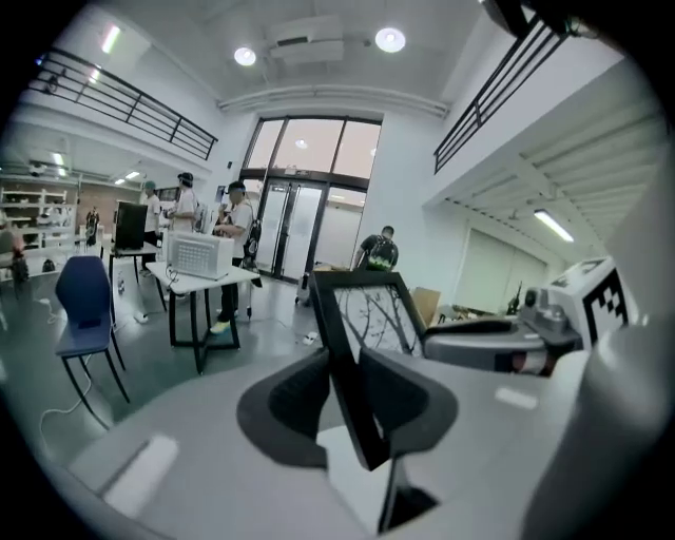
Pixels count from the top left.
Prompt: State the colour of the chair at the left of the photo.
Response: Dark blue

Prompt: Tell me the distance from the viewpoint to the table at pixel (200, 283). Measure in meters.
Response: Around 0.81 metres

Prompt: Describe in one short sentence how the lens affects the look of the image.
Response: The wide fisheye lens bends straight lines and leaves the corners black.

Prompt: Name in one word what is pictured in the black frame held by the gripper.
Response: Branches

